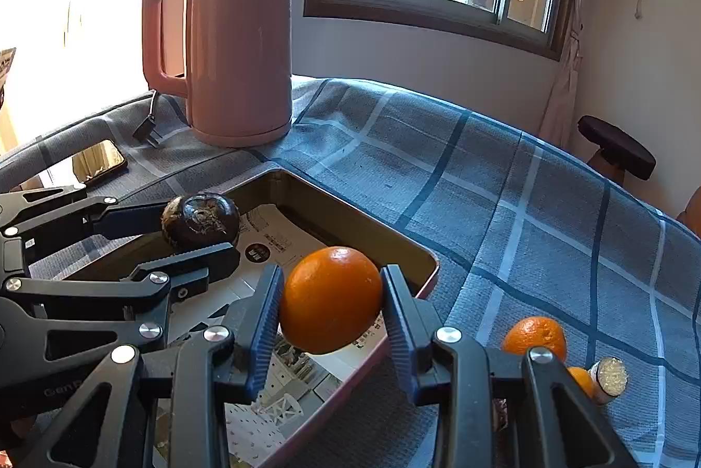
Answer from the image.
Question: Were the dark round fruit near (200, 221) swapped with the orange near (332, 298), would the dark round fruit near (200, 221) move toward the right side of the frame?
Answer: Yes.

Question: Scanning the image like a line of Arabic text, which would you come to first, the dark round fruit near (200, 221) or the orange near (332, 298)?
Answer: The orange.

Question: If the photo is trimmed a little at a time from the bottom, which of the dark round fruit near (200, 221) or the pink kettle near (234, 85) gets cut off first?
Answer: The dark round fruit.

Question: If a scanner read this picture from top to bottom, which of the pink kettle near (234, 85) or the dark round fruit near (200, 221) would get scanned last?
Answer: The dark round fruit.

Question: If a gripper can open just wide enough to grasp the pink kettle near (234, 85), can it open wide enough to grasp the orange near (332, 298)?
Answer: Yes.

